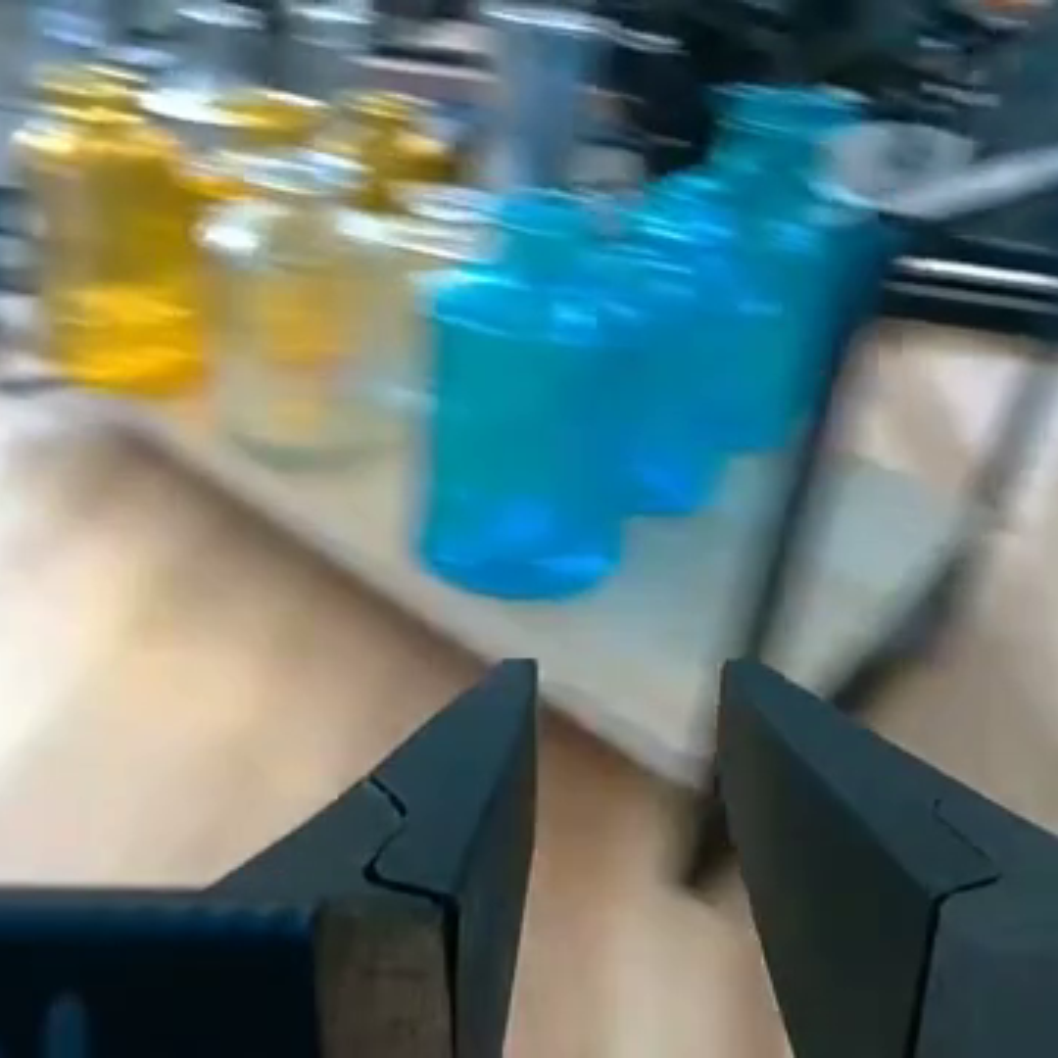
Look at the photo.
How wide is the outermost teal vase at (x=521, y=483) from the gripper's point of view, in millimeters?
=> 50 mm
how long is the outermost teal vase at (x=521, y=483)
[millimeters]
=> 115 mm
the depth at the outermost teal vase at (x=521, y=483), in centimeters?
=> 27 cm
